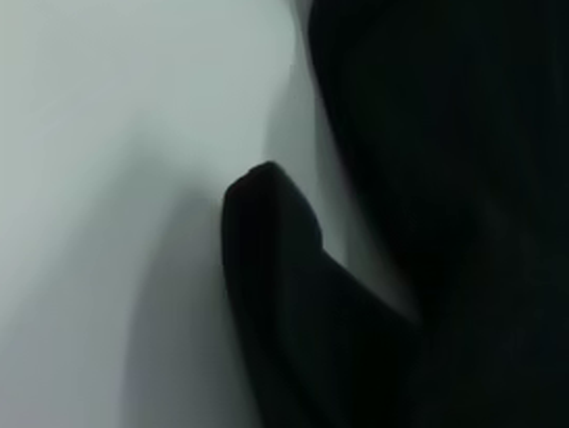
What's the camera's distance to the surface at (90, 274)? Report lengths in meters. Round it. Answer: 0.24 meters.
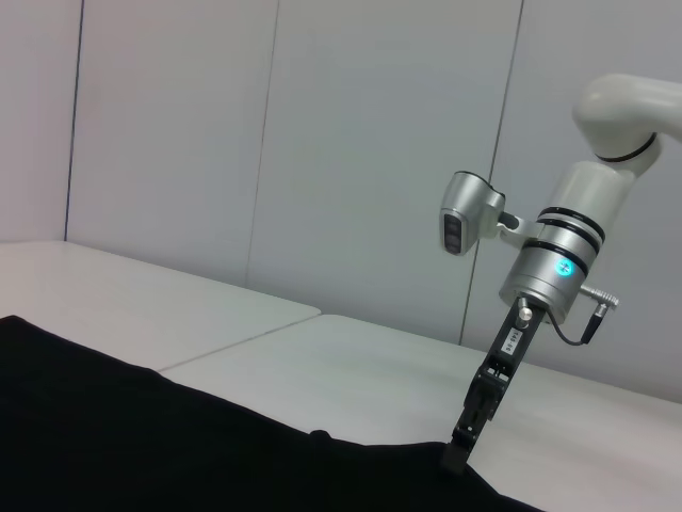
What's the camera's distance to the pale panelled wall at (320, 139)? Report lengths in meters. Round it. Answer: 0.98 meters.
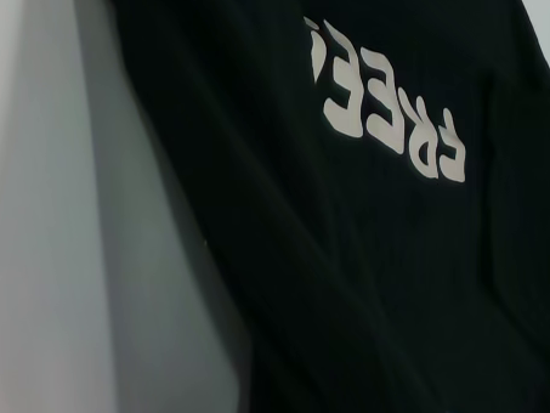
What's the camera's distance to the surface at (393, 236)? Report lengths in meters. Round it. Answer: 0.35 meters.
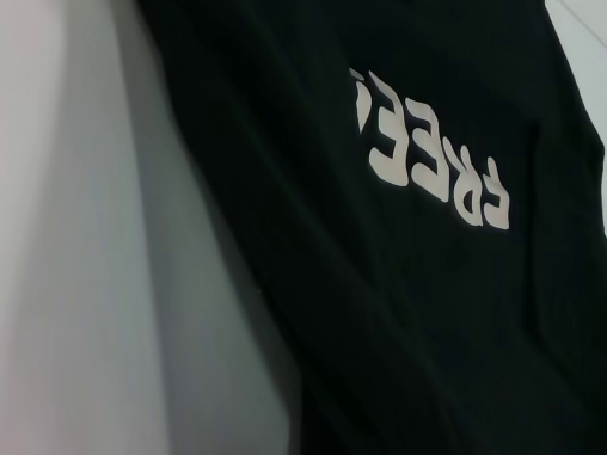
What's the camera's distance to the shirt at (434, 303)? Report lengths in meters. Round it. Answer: 0.33 meters.
